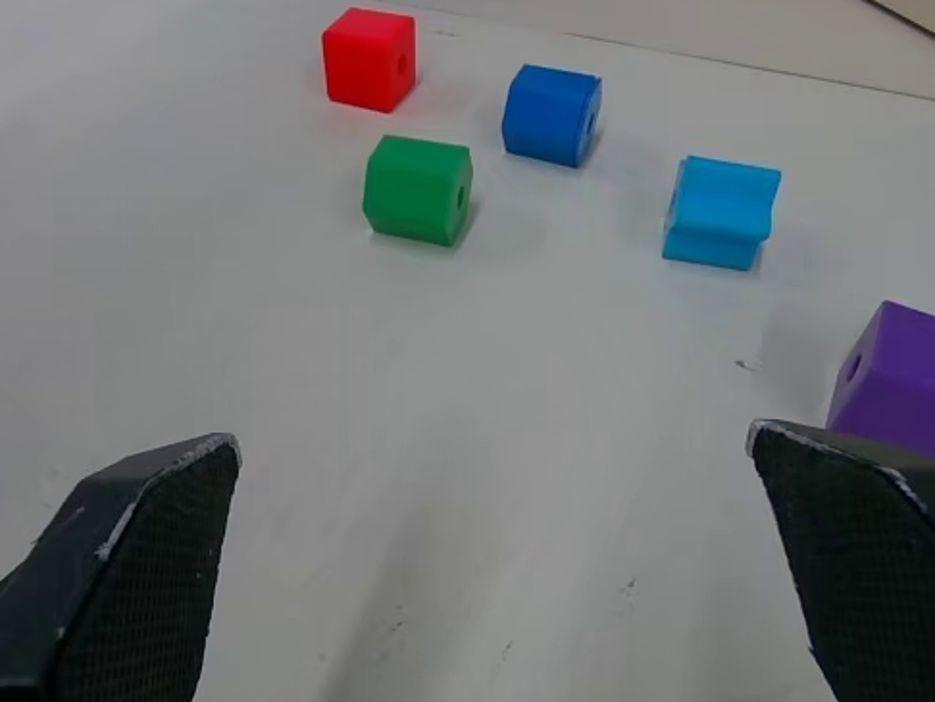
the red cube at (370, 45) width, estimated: 3.9 cm
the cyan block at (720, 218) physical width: 3.0 cm
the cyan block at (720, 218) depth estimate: 23.9 cm
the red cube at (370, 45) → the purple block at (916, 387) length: 23.0 cm
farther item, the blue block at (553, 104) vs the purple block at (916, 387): The blue block
